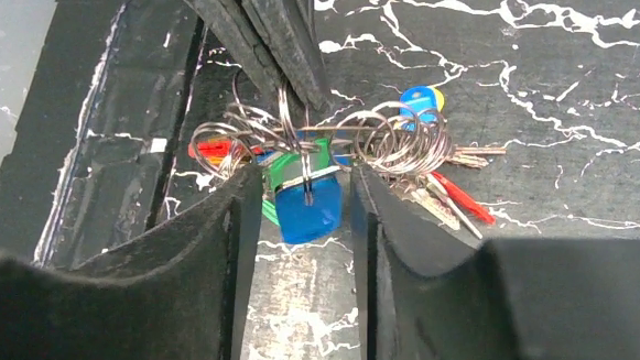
Distance, please: fingertips to the blue tag at x=306, y=221.
[a] 6 cm [b] 3 cm [c] 12 cm [d] 2 cm
[d]
